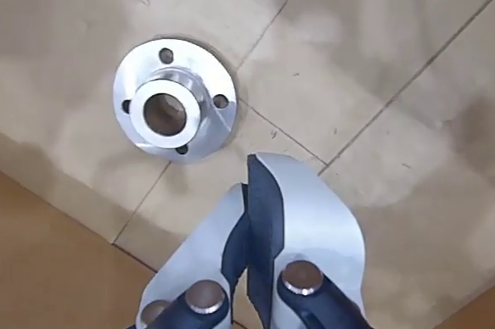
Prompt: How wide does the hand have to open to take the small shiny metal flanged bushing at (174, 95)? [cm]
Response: Best guess: 5.9 centimetres.

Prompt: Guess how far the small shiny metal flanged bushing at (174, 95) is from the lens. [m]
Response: About 0.181 metres.

